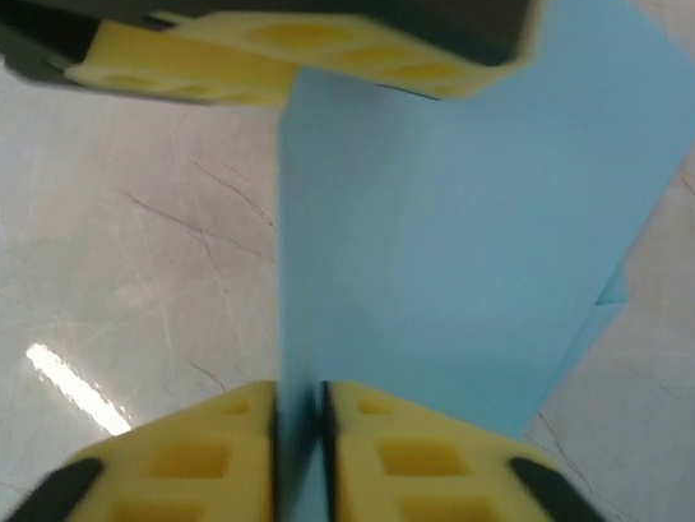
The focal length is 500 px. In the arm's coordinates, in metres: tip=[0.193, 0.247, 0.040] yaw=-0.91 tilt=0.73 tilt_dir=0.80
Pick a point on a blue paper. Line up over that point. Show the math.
Blue paper: pixel (457, 234)
Going straight down, the gripper lands at: (320, 392)
Offset right in the picture ≈ 0.036 m
Offset up in the picture ≈ 0.038 m
Picture right, in the arm's axes = (cos(yaw), sin(yaw)) = (cos(-0.91), sin(-0.91)) = (0.614, -0.790)
Picture up, in the arm's axes = (-sin(yaw), cos(yaw)) = (0.790, 0.614)
Move = offset right * picture right + offset up * picture up = 0.036 * (0.614, -0.790) + 0.038 * (0.790, 0.614) = (0.052, -0.005) m
Goal = tip + move = (0.193, 0.247) + (0.052, -0.005) = (0.245, 0.242) m
Distance to move = sqrt(0.052^2 + (-0.005)^2) = 0.052 m
Already lined up (within 0.02 m)? 0.052 >= 0.02, so no
